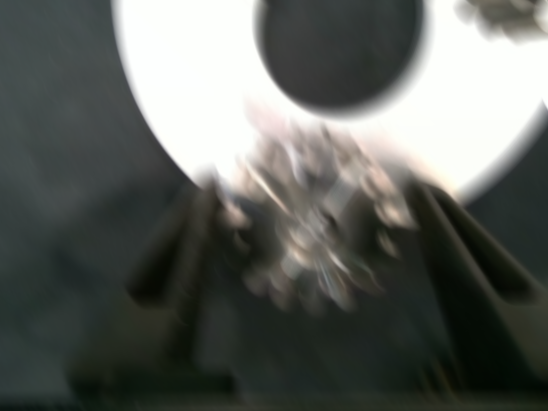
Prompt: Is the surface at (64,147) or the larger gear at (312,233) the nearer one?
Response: the larger gear at (312,233)

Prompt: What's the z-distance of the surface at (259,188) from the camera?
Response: about 10.4 centimeters

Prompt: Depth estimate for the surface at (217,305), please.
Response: about 16.2 centimeters

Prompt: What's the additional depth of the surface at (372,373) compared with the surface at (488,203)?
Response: about 3.7 centimeters

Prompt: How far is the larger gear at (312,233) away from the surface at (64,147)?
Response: about 10.0 centimeters

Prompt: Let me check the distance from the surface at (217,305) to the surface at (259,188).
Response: about 7.8 centimeters

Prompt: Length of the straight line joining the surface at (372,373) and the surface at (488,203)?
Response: about 9.2 centimeters

